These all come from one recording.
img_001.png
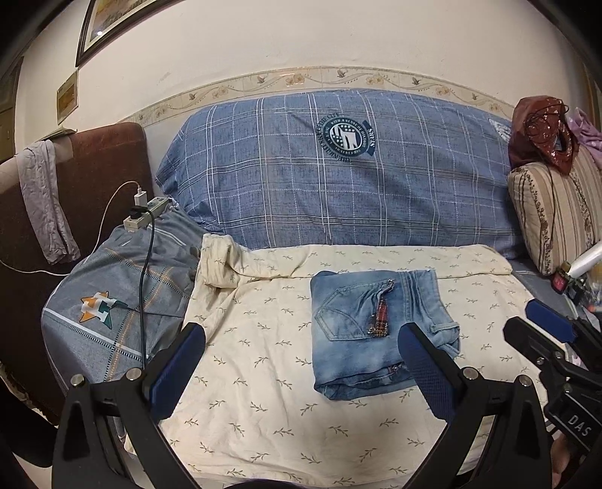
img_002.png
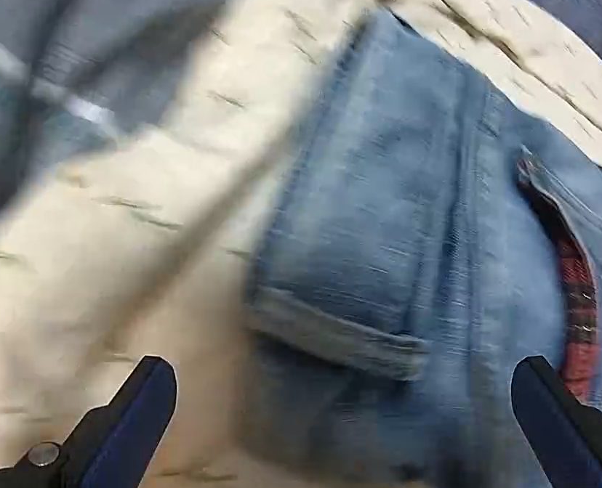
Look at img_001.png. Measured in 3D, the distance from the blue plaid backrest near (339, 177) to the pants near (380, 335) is 16 inches.
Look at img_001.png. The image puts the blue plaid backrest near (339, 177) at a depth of 22 inches.
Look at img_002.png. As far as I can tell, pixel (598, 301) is 6 inches from the camera.
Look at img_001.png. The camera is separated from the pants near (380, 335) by 11 inches.
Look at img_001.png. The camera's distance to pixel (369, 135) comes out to 21 inches.
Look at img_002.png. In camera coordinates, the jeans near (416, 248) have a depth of 6 inches.
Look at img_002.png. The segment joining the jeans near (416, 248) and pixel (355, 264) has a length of 1 inch.
